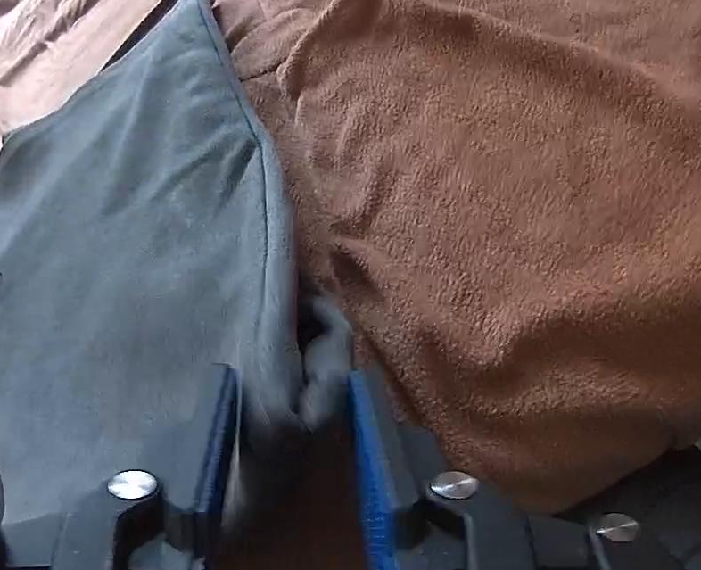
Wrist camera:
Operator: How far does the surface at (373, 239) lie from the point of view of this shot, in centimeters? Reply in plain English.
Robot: The range from the camera to the surface at (373, 239) is 20.7 centimeters.
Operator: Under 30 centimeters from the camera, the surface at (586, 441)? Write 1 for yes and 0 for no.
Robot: 1
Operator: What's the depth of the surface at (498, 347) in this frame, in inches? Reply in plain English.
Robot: The depth of the surface at (498, 347) is 6.8 inches.
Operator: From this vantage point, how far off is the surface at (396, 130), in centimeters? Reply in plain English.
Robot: From the viewpoint of this photo, the surface at (396, 130) is 22.4 centimeters away.
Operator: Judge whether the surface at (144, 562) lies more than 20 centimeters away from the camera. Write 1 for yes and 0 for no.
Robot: 0
